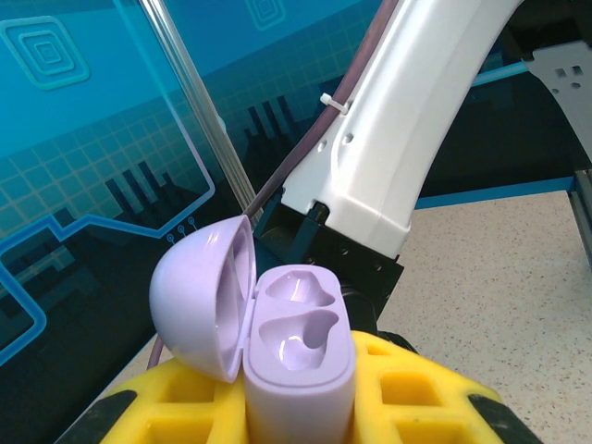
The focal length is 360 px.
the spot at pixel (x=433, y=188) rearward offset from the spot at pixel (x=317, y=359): 27.8 inches
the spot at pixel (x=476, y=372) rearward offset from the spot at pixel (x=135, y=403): 12.8 inches
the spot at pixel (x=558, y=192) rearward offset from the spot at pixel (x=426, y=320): 5.0 inches
